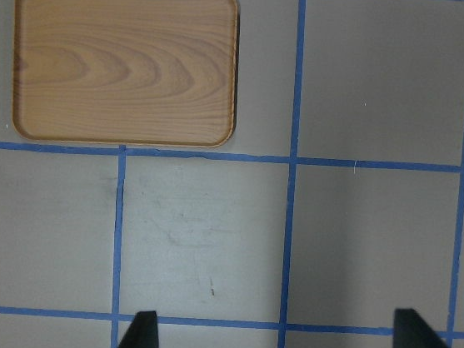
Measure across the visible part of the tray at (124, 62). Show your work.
Physical size: about 31.0 cm
Edges: (13, 59), (235, 67)
Apparent size = sqrt((235 - 13)^2 + (67 - 59)^2) = 222 px
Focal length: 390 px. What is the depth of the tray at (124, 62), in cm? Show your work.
Depth = focal length * physical size / apparent size = 390 * 31.0 / 222 = 54.5 cm
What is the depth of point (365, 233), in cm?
54.5
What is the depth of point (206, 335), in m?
0.55
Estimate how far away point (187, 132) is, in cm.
53.9
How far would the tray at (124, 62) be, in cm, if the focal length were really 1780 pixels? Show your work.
Depth = focal length * physical size / apparent size = 1780 * 31.0 / 222 = 248.6 cm
